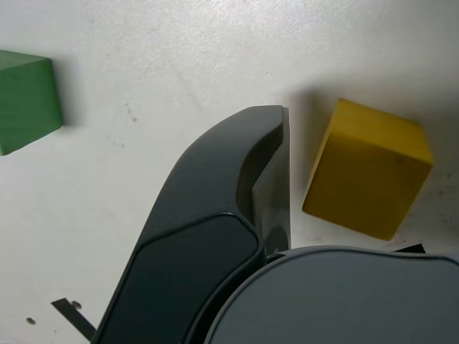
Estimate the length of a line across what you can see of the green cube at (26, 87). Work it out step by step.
True span ≈ 4.6 cm
Endpoints: (26, 55), (26, 144)
Apparent span = 144 − 55 = 89 px
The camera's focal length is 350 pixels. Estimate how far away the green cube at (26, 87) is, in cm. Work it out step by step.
Depth = focal length × true span ÷ apparent span = 350 × 4.6 ÷ 89 = 18.1 cm
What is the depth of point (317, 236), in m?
0.199
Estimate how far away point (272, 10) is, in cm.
14.7
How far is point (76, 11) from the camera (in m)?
0.167
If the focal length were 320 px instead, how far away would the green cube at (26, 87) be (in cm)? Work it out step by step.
Depth = focal length × true span ÷ apparent span = 320 × 4.6 ÷ 89 = 16.5 cm
